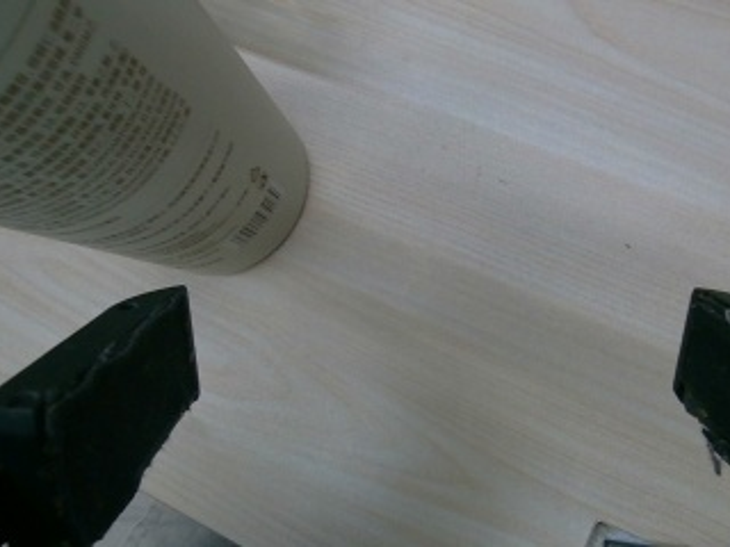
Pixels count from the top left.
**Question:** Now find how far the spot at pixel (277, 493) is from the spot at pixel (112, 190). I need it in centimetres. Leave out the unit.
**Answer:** 13.4

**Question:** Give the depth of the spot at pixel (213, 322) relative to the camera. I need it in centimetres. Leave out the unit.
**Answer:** 20.7

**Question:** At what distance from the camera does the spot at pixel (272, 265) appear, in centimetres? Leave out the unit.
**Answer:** 20.6

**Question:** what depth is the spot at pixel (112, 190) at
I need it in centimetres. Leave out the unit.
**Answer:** 11.4

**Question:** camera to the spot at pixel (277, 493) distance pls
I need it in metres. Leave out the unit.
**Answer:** 0.195

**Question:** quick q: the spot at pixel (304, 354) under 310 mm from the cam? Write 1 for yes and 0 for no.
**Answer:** 1

